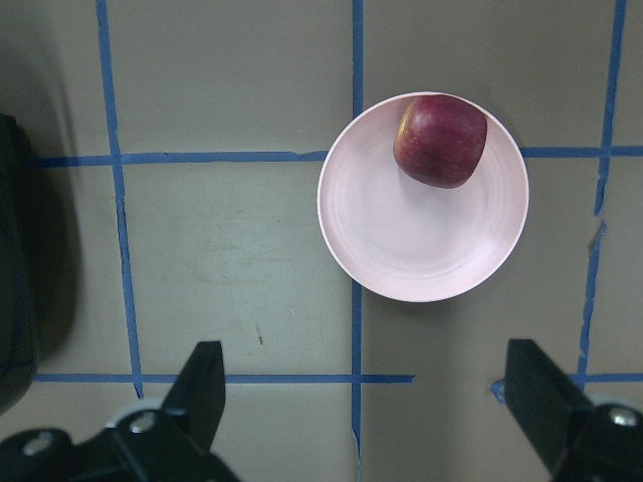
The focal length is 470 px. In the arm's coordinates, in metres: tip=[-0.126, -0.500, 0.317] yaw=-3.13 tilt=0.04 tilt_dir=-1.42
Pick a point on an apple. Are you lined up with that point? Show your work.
Apple: at (440, 138)
Spot straight below the gripper: (350, 224)
Gap right in the image ≈ 0.072 m
Gap up in the image ≈ 0.079 m
Image right, in the arm's axes = (cos(yaw), sin(yaw)) = (cos(-3.13), sin(-3.13)) = (-1.000, -0.012)
Image up, in the arm's axes = (-sin(yaw), cos(yaw)) = (0.012, -1.000)
Move = gap right × image right + gap up × image up = 0.072 × (-1.000, -0.012) + 0.079 × (0.012, -1.000) = (-0.071, -0.080) m
Target = tip + move = (-0.126, -0.500) + (-0.071, -0.080) = (-0.197, -0.580) m
Distance to move = √((-0.071)² + (-0.080)²) = 0.107 m
Lined up (within 0.02 m)? 0.107 ≥ 0.02, so no
